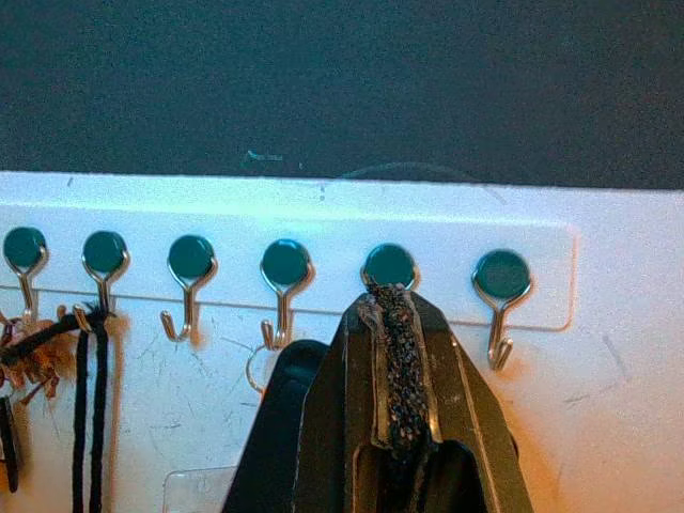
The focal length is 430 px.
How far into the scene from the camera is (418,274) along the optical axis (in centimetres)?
17.1

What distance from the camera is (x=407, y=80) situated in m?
0.182

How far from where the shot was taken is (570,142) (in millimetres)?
168

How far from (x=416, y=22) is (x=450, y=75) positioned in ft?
0.091

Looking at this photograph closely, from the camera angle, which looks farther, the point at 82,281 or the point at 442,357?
the point at 82,281

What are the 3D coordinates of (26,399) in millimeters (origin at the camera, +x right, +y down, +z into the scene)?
(-134, 63, 184)

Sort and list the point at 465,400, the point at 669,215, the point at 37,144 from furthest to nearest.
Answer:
1. the point at 37,144
2. the point at 669,215
3. the point at 465,400

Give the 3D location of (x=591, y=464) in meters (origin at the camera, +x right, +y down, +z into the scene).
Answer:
(0.092, 0.079, 0.159)

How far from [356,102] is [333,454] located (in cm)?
15.3

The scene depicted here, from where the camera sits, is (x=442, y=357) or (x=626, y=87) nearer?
(x=442, y=357)

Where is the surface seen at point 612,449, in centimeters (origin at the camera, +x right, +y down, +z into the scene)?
(10.0, 7.3, 15.8)

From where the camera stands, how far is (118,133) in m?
0.195

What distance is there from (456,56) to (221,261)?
0.130 m

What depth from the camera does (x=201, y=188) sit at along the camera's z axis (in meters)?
0.190

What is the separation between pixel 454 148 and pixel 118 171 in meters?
0.148

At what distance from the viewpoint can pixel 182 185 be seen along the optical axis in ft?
0.625

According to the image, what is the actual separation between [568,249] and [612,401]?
0.191 ft

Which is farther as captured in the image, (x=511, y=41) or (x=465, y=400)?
(x=511, y=41)

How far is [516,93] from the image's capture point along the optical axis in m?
0.174

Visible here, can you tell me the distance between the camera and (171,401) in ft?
0.594

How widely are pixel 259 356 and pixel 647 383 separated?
147 millimetres

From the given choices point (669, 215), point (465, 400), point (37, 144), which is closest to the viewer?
point (465, 400)

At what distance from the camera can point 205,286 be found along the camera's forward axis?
0.600 feet
